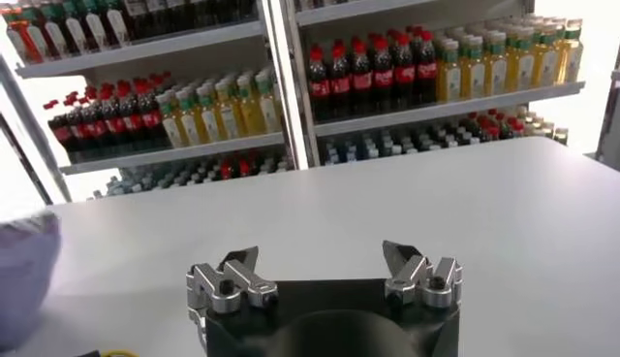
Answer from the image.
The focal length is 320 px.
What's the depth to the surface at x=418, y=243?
37.4 centimetres
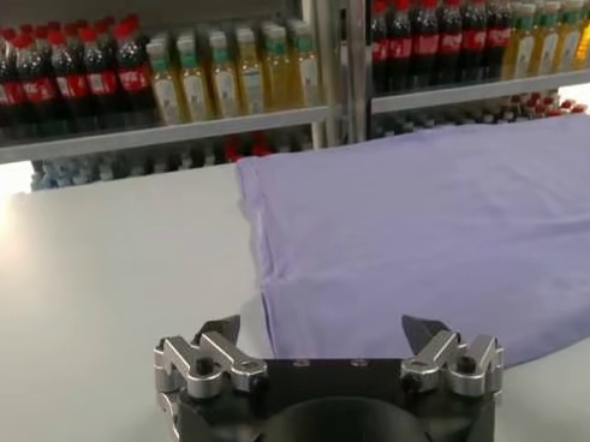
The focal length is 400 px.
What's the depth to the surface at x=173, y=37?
104.3 centimetres
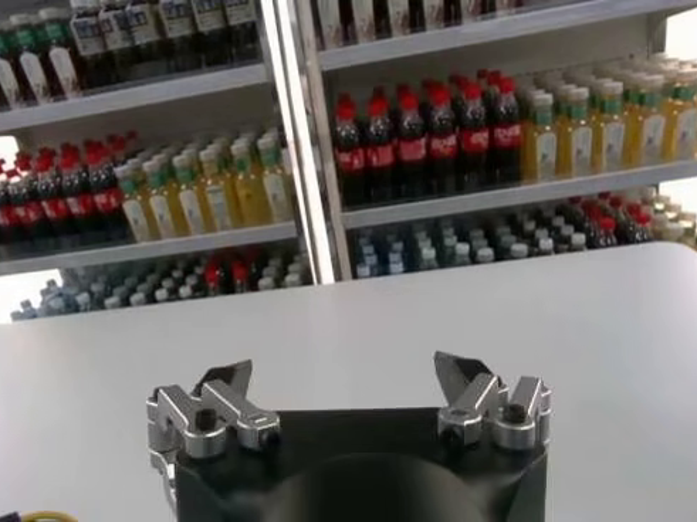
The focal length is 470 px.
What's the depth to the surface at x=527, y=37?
130.4 centimetres
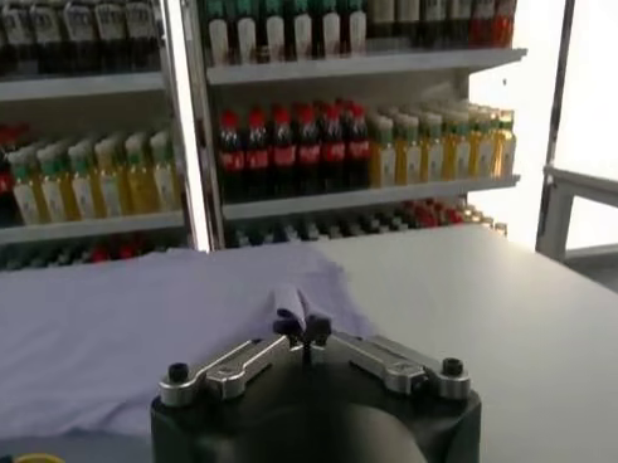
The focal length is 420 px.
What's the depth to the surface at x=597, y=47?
180.9 centimetres
